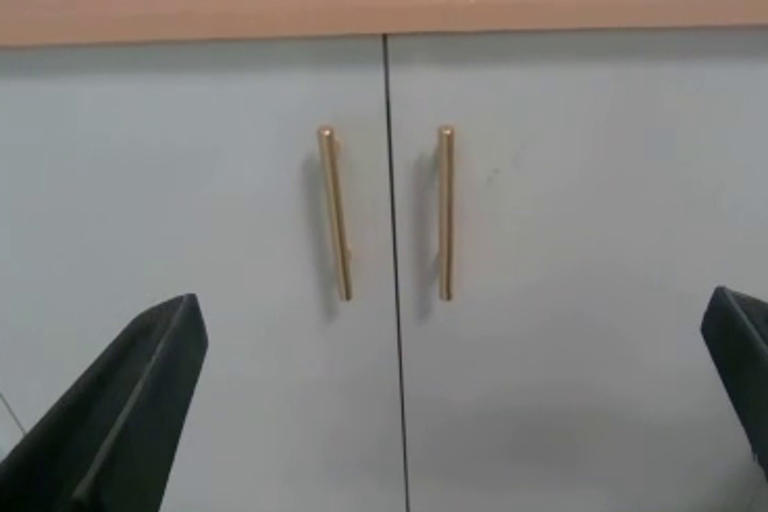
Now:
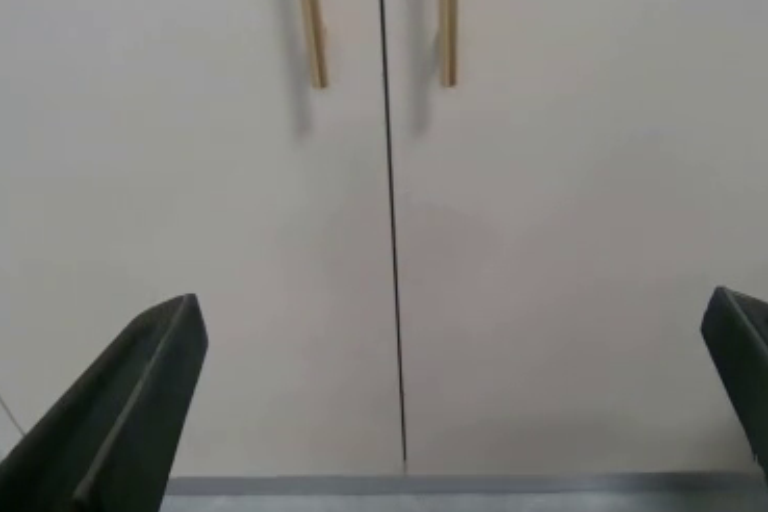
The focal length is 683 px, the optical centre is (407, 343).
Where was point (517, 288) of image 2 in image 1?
[503, 421]
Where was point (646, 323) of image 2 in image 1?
[611, 444]
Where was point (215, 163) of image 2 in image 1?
[257, 338]
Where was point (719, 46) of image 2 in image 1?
[661, 261]
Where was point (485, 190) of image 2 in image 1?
[476, 354]
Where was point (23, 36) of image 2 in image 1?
[110, 256]
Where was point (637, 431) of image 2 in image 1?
out of view
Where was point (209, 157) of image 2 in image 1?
[252, 333]
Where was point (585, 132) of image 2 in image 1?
[557, 316]
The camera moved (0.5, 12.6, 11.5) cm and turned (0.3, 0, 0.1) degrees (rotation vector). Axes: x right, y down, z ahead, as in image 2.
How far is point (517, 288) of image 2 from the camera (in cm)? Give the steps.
Match in image 1: (503, 421)
Lens distortion: small
Corrected for the turn = (503, 421) rotated by (-0.3, 0, -0.1) degrees = (503, 424)
Disparity in y = 424 - 288 = 136 px
Pixels from centre = 424 - 343 = 81 px
Depth = (focal length * move down - pixels from centre * move ahead) / disparity = (683 * 12.6 - 81 * 11.5) / 136 = (8605.8 - 931.5) / 136 = 7674.3 / 136 = 56.4 cm
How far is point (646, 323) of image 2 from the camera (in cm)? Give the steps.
Match in image 1: (611, 444)
Lens distortion: small
Corrected for the turn = (611, 444) rotated by (-0.3, 0, -0.1) degrees = (611, 447)
Disparity in y = 447 - 323 = 124 px
Pixels from centre = 447 - 343 = 104 px
Depth = (focal length * move down - pixels from centre * move ahead) / disparity = (683 * 12.6 - 104 * 11.5) / 124 = (8605.8 - 1196) / 124 = 7409.8 / 124 = 59.8 cm
